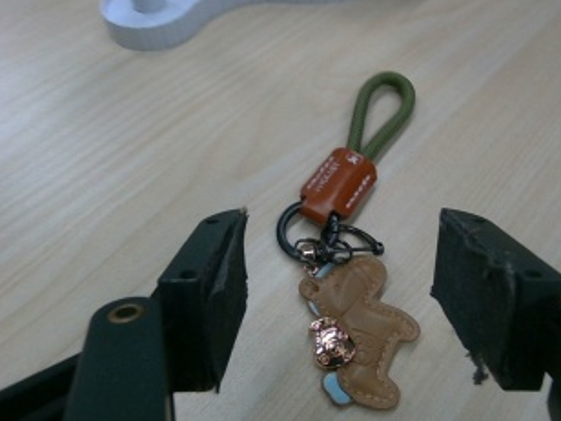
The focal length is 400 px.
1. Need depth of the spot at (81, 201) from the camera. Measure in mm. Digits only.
192
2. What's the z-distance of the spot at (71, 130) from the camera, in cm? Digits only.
22
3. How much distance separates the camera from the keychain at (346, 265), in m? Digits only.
0.16
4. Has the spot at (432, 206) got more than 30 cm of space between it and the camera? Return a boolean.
false
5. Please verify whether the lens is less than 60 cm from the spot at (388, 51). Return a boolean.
true
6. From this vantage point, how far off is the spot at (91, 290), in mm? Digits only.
168
